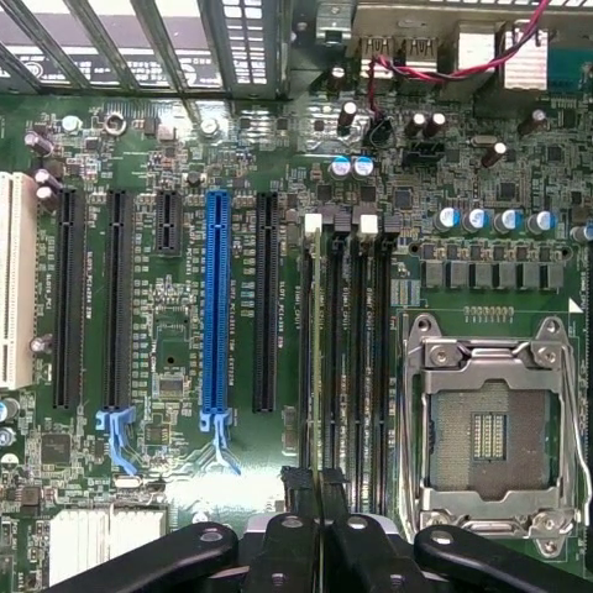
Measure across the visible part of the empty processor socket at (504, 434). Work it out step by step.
True size ≈ 7.5 cm
Opposite edges: (407, 432), (581, 437)
Size in pixels = sqrt((581 - 407)^2 + (437 - 432)^2) = 174 px
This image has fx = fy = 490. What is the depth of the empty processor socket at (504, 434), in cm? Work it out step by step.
Depth = focal length * true size / size in pixels = 490 * 7.5 / 174 = 21.1 cm
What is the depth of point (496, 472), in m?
0.204
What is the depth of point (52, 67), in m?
0.187
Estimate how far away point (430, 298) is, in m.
0.208
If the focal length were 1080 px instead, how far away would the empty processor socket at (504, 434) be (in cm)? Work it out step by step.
Depth = focal length * true size / size in pixels = 1080 * 7.5 / 174 = 46.6 cm
